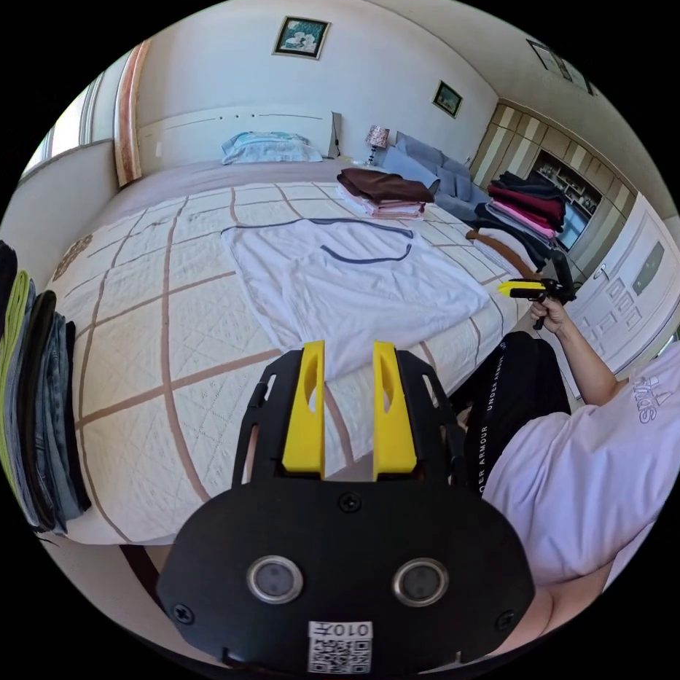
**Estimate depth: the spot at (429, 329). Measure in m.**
0.336 m

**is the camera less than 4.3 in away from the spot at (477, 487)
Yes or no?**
No

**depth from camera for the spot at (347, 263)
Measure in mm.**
401 mm

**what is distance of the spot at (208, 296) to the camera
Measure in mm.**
290 mm

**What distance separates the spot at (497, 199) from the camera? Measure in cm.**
53.5 cm

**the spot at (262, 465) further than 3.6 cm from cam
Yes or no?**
Yes

